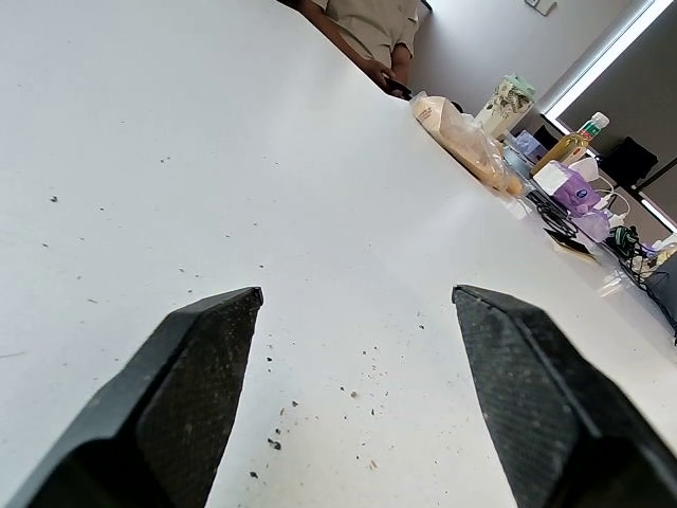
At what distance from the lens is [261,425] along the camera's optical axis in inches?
3.99

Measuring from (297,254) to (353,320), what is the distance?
0.145 ft

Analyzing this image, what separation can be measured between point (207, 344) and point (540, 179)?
2.897ft

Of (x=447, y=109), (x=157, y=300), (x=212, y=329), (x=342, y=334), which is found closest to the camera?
(x=212, y=329)

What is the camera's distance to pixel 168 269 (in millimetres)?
119

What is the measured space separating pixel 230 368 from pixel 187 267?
62 mm

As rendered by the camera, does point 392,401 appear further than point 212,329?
Yes

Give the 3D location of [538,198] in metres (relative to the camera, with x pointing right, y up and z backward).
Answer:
(0.414, 0.167, -0.701)

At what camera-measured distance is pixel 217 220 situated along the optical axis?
0.148 metres

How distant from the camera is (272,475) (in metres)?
0.093

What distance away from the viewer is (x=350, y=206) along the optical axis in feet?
0.736

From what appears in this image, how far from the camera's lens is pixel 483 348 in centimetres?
8.0

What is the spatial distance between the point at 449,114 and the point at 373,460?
0.508m

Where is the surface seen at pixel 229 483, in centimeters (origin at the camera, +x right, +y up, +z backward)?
(-3.2, -5.5, -8.5)

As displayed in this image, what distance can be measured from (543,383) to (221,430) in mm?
69

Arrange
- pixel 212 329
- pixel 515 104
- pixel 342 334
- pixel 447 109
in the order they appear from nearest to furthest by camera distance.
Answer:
pixel 212 329 < pixel 342 334 < pixel 447 109 < pixel 515 104

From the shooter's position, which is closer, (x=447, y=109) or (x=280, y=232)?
(x=280, y=232)

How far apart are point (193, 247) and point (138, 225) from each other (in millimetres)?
20

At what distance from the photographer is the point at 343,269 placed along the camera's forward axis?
0.176 m

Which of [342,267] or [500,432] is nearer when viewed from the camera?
[500,432]

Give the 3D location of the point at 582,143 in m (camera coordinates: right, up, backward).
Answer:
(0.566, 0.319, -0.779)

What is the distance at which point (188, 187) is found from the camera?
0.151m

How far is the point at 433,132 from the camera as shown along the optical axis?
1.620 feet
